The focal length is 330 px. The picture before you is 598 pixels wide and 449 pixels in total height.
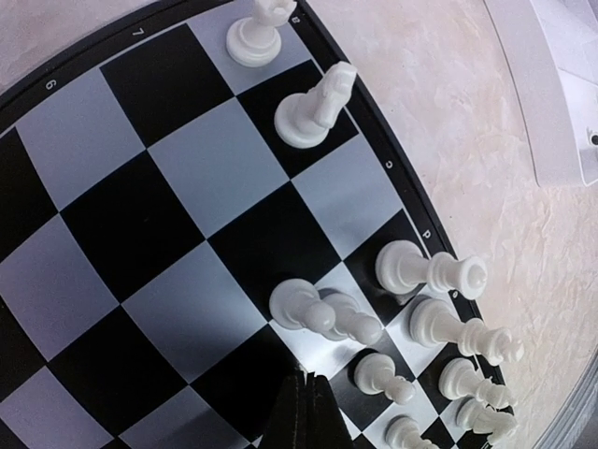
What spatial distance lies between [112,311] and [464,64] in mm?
207

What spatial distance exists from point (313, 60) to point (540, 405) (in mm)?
312

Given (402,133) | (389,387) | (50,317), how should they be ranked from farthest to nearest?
(402,133), (389,387), (50,317)

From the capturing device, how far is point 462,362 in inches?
4.92

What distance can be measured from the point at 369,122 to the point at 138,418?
12.7cm

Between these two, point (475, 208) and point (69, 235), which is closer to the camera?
point (69, 235)

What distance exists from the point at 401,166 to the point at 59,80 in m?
0.12

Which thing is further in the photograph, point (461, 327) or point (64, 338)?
point (461, 327)

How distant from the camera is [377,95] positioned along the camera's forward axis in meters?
0.14

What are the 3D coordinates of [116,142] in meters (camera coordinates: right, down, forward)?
(-0.052, -0.024, 0.082)

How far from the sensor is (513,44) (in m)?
0.17

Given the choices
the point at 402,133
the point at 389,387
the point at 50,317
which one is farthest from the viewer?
the point at 402,133

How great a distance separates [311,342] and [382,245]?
0.04 m

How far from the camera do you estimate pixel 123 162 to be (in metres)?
0.08

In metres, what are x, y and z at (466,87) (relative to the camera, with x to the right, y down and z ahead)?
(0.095, -0.078, 0.160)

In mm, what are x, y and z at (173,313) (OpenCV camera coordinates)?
(-36, 25, 88)

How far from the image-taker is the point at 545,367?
0.658 feet

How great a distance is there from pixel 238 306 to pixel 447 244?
3.43 inches

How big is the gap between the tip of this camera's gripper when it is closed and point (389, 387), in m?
0.03

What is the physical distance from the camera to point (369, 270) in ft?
0.37

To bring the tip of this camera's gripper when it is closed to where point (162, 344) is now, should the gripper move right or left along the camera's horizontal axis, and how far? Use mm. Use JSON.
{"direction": "left", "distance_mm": 41}

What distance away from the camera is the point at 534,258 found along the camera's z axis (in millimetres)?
186

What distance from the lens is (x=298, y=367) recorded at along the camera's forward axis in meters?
0.10

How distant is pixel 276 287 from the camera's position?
0.325 feet

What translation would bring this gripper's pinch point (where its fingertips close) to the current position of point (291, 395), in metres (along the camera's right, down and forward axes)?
(-0.003, -0.006, -0.015)

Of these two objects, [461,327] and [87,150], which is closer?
[87,150]

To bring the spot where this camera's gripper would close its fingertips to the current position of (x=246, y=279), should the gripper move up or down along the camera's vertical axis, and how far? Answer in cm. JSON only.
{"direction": "up", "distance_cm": 3.5}
